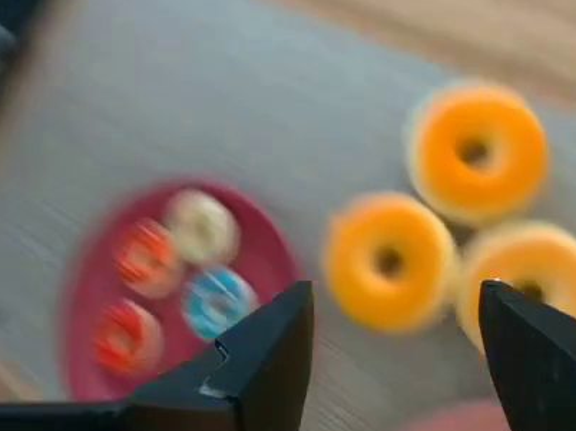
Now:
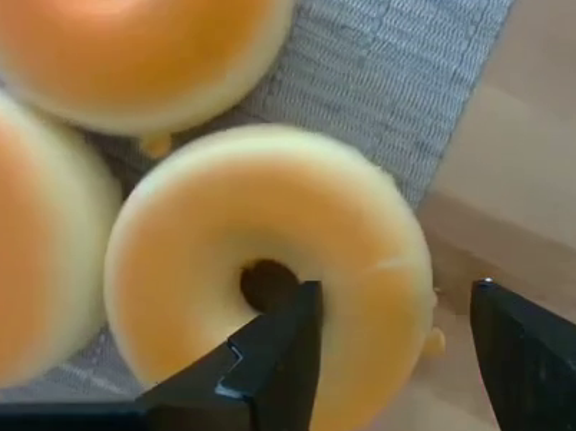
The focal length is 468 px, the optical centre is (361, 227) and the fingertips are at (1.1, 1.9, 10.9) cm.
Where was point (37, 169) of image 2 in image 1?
[440, 237]
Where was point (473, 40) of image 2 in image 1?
out of view
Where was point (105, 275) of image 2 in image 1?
[462, 284]
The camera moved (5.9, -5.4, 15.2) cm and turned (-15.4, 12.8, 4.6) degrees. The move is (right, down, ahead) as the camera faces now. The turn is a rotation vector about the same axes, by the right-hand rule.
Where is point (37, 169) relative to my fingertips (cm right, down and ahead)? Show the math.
In image 1: (440, 237)
Lens distortion: small
Corrected for the turn = (440, 237) rotated by (15.4, -12.8, -4.6) degrees = (330, 107)
Disparity in x = 330 - 37 = 293 px
Pixels from centre = 330 - 361 = -31 px
Depth = (focal length * move right - pixels from centre * move ahead) / disparity = (468 * 5.9 - (-31) * 15.2) / 293 = (2761.2 - (-471.2)) / 293 = 3232.4 / 293 = 11.0 cm
Right of the camera = (x - centre x) * depth / focal length = (37 - 361) * 11.0 / 468 = -7.6 cm
Down from the camera = (y - centre y) * depth / focal length = (169 - 227) * 11.0 / 468 = -1.4 cm
From the fingertips = (right, down, depth) - fingertips = (-7.6, -1.4, 11.0) - (1.1, 1.9, 10.9) = (-8.7, -3.3, 0.1) cm
Is that point where the fingertips would close? no
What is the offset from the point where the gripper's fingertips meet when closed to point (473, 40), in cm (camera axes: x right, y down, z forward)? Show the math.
In image 1: out of view, so can't triangulate
Estimated depth ≈ 12.6 cm
Right of the camera = (x - centre x) * depth / focal length = (473 - 361) * 12.6 / 468 = 3.0 cm
Down from the camera = (y - centre y) * depth / focal length = (40 - 227) * 12.6 / 468 = -5.0 cm
From the fingertips = (right, down, depth) - fingertips = (3.0, -5.0, 12.6) - (1.1, 1.9, 10.9) = (1.9, -6.9, 1.7) cm
Is that point where the fingertips would close? no
